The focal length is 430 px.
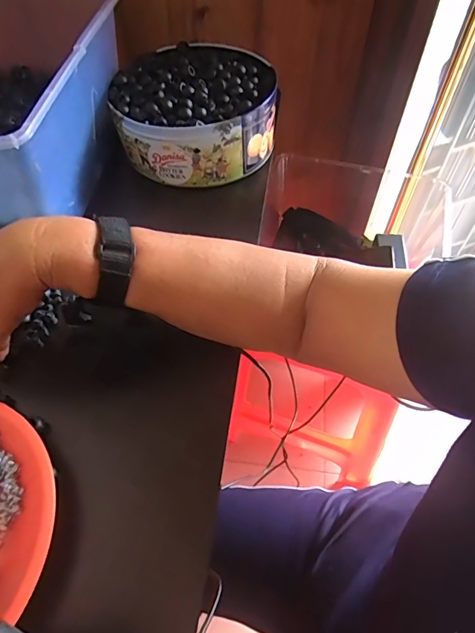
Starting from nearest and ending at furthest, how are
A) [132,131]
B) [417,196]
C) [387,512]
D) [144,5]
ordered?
[387,512]
[132,131]
[144,5]
[417,196]

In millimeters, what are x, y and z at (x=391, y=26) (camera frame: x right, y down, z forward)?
(232, -438, 644)

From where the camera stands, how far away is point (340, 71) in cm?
72.6

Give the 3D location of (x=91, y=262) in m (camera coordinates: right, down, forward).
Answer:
(-0.102, -0.038, 0.298)

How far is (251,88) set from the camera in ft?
1.609

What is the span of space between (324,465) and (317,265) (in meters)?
0.829

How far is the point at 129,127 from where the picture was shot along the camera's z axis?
1.490 feet

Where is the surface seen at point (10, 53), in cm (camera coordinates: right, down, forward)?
(-28.6, -33.1, 53.8)

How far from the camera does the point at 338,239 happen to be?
0.812 m

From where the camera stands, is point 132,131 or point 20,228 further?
point 132,131

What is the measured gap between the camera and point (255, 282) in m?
0.322

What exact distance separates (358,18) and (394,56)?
9.7 centimetres

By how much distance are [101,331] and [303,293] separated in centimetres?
15.7

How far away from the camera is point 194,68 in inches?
19.65

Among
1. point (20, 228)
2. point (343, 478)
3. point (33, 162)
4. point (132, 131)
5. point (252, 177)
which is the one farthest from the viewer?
point (343, 478)

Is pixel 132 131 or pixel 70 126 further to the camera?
pixel 132 131

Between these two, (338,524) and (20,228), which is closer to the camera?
(20,228)

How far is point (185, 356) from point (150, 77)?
1.070 feet

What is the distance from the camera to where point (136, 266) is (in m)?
0.308

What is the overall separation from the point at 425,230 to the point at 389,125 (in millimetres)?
215

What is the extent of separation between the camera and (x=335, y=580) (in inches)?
14.86

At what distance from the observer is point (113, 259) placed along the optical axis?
299 mm

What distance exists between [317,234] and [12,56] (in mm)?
547
